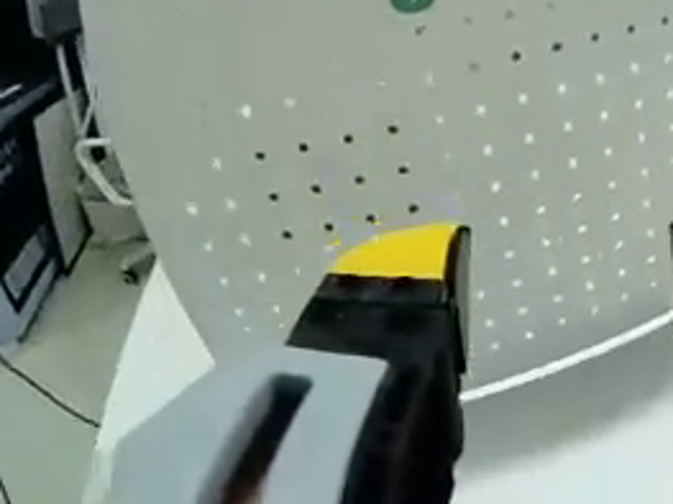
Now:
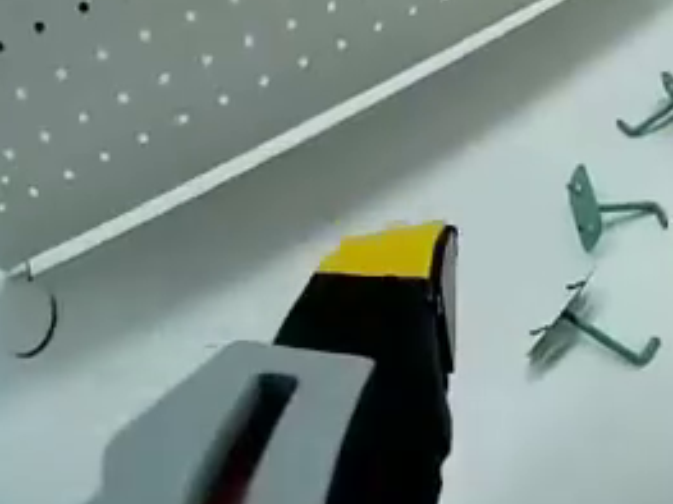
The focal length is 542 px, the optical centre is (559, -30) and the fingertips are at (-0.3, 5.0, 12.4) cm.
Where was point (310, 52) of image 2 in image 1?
[531, 305]
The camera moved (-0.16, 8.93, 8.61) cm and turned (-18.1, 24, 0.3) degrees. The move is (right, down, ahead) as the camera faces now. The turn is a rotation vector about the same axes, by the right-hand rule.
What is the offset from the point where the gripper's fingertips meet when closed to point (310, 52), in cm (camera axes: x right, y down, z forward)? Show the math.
In image 1: (531, 305)
Lens distortion: too large to triangulate
Estimated depth ≈ 27.9 cm
Right of the camera ≈ -13.9 cm
Down from the camera ≈ 4.6 cm
From the fingertips = (right, down, depth) - fingertips = (-13.9, 4.6, 27.9) - (-0.3, 5.0, 12.4) = (-13.6, -0.4, 15.5) cm
Between the fingers? no
